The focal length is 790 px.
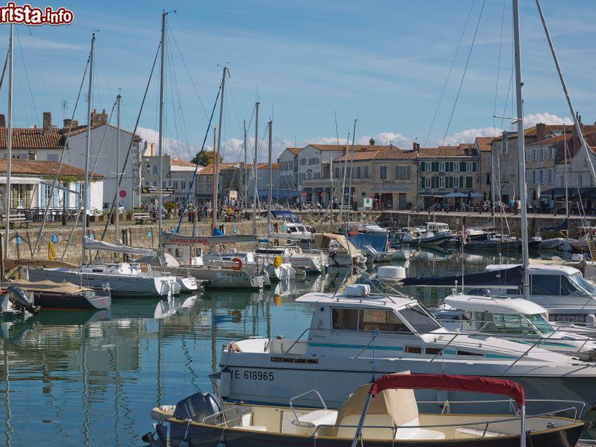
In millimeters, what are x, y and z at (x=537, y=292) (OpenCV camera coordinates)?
(7492, 2155, 24905)

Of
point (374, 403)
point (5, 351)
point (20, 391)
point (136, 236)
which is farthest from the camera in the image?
point (136, 236)

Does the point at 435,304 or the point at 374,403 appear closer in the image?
the point at 374,403

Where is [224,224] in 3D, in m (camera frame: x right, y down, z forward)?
(-5.89, 0.06, 63.04)

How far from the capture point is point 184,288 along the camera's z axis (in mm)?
38843

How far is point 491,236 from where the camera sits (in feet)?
232

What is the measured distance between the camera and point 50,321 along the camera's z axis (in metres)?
31.3

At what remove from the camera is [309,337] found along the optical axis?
17.4m

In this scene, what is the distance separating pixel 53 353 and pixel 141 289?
1231 centimetres

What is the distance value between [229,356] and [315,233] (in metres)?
50.2

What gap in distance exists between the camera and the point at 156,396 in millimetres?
19523

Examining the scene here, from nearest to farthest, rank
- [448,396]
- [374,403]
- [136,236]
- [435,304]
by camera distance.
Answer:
1. [374,403]
2. [448,396]
3. [435,304]
4. [136,236]

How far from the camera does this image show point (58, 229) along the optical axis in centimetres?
4557

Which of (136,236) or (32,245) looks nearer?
(32,245)

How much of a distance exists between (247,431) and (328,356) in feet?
13.4

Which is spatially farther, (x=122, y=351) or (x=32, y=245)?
(x=32, y=245)

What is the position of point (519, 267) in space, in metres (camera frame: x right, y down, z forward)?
(7.29, 1.46, 26.15)

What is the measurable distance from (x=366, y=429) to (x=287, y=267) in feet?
112

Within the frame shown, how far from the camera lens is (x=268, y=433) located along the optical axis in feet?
41.9

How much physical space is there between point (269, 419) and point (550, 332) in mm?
8572

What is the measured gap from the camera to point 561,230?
71.1m

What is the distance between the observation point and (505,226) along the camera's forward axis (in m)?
78.9

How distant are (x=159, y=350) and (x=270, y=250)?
81.2ft
